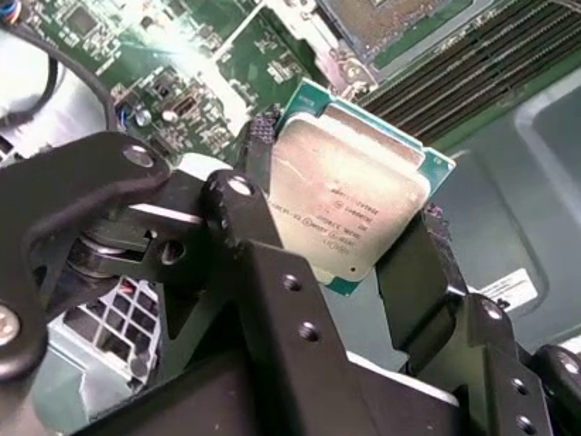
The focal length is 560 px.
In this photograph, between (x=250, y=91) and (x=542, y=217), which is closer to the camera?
(x=542, y=217)

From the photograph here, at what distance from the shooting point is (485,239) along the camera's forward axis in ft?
0.767

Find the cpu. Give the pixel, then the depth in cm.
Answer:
[351,205], 14.7 cm

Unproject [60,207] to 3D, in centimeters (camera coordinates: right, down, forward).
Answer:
(-3.5, -0.2, 8.4)

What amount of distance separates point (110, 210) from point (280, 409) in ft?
0.159

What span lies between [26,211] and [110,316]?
23.3 centimetres

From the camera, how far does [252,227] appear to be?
102mm

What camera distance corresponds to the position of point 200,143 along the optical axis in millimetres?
298

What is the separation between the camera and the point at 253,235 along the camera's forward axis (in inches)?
3.91

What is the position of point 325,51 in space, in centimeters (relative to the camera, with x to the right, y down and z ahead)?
(1.7, -7.7, 26.1)

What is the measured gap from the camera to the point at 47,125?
308mm

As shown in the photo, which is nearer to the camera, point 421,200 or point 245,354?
point 245,354

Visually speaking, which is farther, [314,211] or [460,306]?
[314,211]

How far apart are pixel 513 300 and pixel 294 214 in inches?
3.97

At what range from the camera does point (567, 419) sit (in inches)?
4.06

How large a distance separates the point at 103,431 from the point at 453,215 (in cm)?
22.1

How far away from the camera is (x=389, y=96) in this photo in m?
0.277

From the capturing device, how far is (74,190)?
0.293ft
